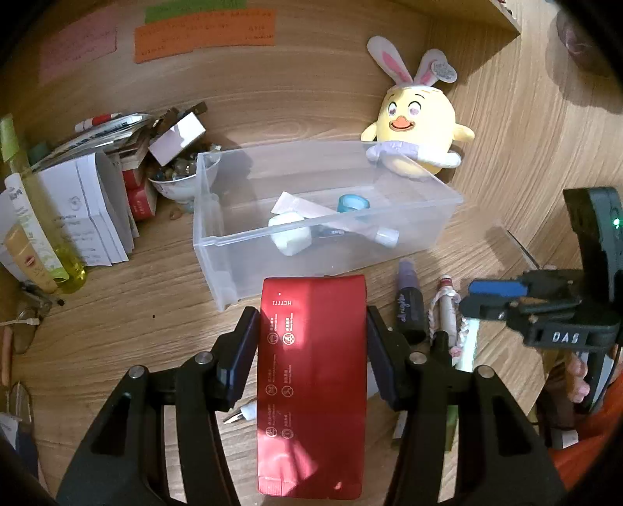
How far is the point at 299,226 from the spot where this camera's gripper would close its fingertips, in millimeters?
60

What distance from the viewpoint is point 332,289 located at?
120mm

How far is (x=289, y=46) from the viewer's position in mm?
268

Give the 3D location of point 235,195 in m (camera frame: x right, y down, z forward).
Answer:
(-0.097, -0.072, 0.293)

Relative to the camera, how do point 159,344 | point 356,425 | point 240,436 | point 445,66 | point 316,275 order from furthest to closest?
point 445,66 → point 316,275 → point 159,344 → point 240,436 → point 356,425

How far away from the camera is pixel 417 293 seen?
18.8cm

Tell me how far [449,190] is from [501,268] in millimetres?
143

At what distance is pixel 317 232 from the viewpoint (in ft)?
0.564

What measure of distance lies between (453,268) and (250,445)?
10.56 inches

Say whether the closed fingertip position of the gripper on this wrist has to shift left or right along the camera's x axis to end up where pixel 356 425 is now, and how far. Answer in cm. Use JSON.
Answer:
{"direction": "right", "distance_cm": 2.1}

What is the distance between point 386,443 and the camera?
0.389ft

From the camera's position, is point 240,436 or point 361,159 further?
point 361,159

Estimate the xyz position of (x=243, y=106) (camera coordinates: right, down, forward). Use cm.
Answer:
(-10.5, -22.5, 31.2)

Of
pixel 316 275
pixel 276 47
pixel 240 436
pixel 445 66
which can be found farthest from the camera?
pixel 445 66

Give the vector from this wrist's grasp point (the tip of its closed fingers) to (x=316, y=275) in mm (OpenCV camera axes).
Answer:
(5, -12, 86)

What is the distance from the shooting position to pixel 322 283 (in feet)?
0.404

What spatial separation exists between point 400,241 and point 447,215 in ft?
0.217

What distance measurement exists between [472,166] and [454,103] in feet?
0.427

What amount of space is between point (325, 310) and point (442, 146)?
0.353 meters

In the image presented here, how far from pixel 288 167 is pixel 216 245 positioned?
188 mm

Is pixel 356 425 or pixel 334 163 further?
pixel 334 163

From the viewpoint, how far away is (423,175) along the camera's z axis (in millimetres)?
263

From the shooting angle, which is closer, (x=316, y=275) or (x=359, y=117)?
(x=316, y=275)

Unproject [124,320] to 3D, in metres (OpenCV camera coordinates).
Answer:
(-0.175, 0.065, 0.166)

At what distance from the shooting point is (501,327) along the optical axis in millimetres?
185

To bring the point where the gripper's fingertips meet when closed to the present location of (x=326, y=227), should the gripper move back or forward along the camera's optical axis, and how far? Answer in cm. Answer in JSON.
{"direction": "forward", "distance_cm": 4.1}

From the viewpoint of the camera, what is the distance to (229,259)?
155mm
